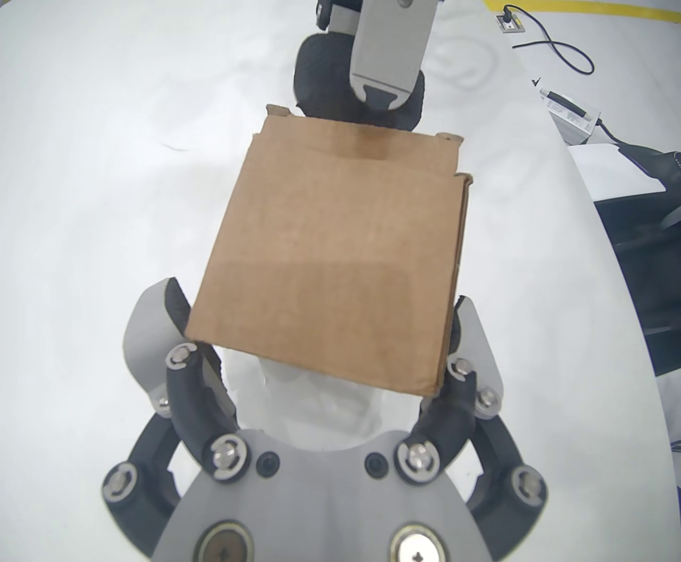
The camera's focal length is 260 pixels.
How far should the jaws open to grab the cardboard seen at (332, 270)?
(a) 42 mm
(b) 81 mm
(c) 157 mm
(b)
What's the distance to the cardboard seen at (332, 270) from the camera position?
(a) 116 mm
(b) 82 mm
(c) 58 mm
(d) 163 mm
(b)
